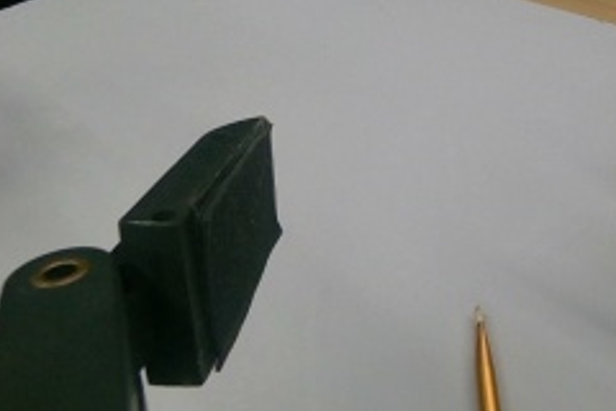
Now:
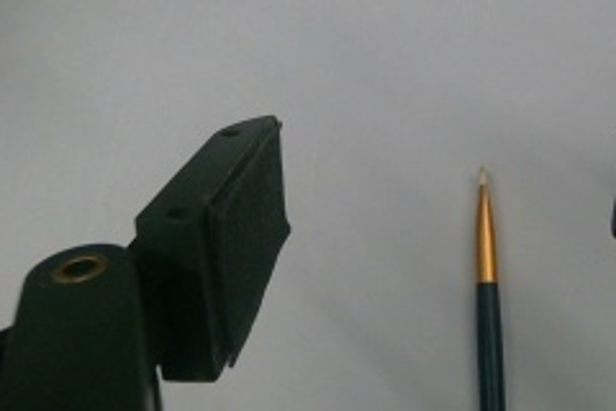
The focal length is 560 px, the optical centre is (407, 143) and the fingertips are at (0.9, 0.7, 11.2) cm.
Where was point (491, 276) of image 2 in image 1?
[494, 410]
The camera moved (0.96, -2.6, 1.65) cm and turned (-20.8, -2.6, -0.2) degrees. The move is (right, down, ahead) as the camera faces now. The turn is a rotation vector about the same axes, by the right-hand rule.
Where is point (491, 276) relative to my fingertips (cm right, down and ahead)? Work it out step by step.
Same point in image 1: (494, 410)
Lens distortion: small
With the camera's turn undone = (494, 410) rotated by (20.8, 2.6, 0.2) degrees = (510, 190)
Parallax in y = 190 - 276 = -86 px
Pixels from centre = 190 - 143 = 47 px
Depth = (focal length * move down - pixels from centre * move ahead) / parallax = (560 * (-2.6) - 47 * 1.65) / (-86) = (-1456 - 77.55) / (-86) = -1533.55 / (-86) = 17.8 cm
Right of the camera = (x - centre x) * depth / focal length = (491 - 407) * 17.8 / 560 = 2.7 cm
Down from the camera = (y - centre y) * depth / focal length = (276 - 143) * 17.8 / 560 = 4.2 cm
From the fingertips = (right, down, depth) - fingertips = (2.7, 4.2, 17.8) - (0.9, 0.7, 11.2) = (1.8, 3.5, 6.6) cm
Between the fingers? no
